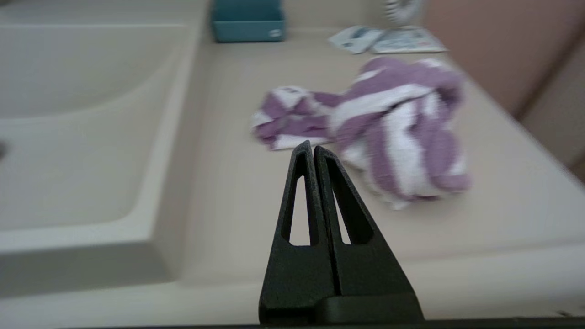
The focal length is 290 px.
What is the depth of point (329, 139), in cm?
32.1
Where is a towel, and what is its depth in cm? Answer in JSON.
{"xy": [388, 123], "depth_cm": 24.3}
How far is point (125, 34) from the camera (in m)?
0.37
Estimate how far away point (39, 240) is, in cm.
17.4
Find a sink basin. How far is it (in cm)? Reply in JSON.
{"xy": [68, 136], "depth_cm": 37.8}
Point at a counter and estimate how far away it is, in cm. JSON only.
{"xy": [237, 183], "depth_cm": 28.6}
